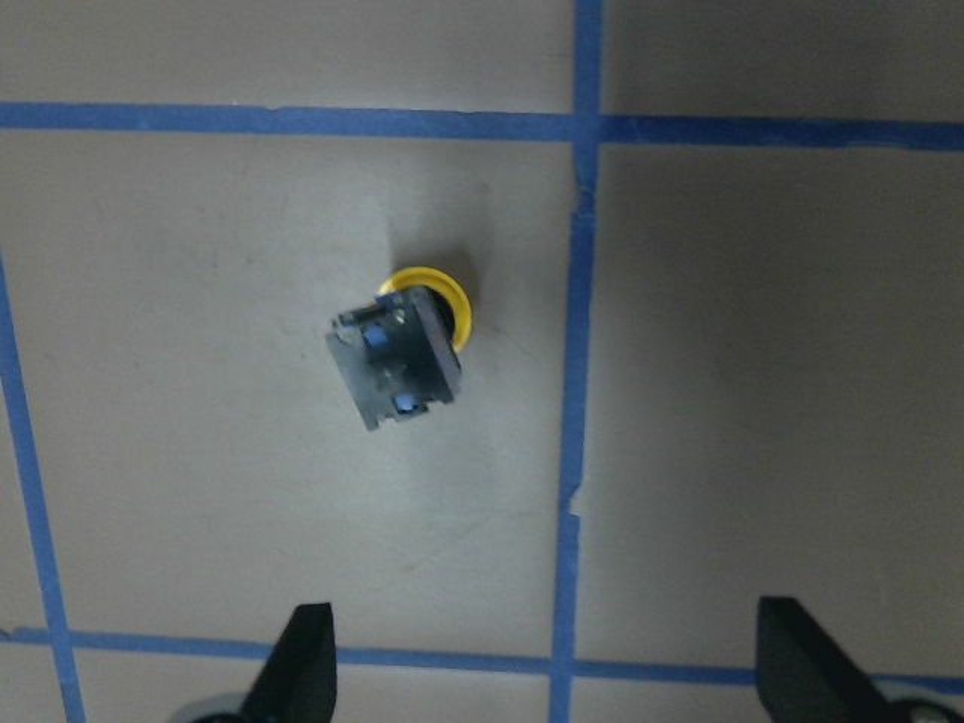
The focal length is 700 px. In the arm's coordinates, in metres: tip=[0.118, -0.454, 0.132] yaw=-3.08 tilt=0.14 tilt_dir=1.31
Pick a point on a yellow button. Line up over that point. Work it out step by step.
Yellow button: pixel (407, 353)
Spot straight below the gripper: (532, 419)
Gap right in the picture ≈ -0.039 m
Gap up in the picture ≈ 0.047 m
Picture right, in the arm's axes = (cos(yaw), sin(yaw)) = (cos(-3.08), sin(-3.08)) = (-0.998, -0.062)
Picture up, in the arm's axes = (-sin(yaw), cos(yaw)) = (0.062, -0.998)
Move = gap right × picture right + gap up × picture up = -0.039 × (-0.998, -0.062) + 0.047 × (0.062, -0.998) = (0.042, -0.044) m
New position = tip + move = (0.118, -0.454) + (0.042, -0.044) = (0.160, -0.498) m
Length of the move = √(0.042² + (-0.044)²) = 0.061 m
Lined up before moving (within 0.02 m)? 0.061 ≥ 0.02, so no
